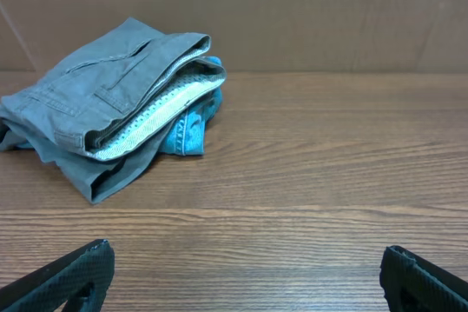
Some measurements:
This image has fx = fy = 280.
fingertips to the blue fabric at [183, 142] - 285 millimeters
